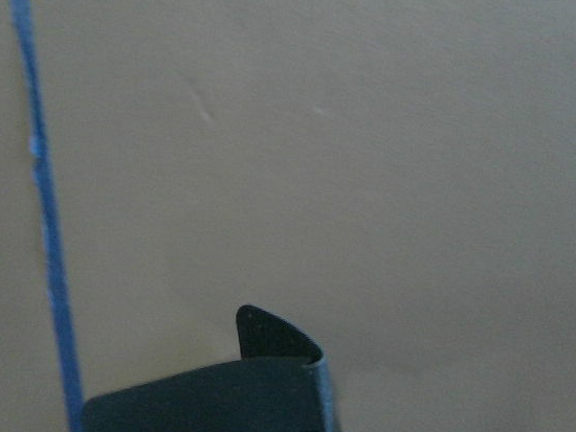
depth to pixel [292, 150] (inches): 7
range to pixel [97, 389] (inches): 9
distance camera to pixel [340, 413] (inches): 8
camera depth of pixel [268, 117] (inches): 7
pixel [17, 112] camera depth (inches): 8
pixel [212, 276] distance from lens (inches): 8
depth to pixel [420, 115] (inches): 7
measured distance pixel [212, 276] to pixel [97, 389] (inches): 3
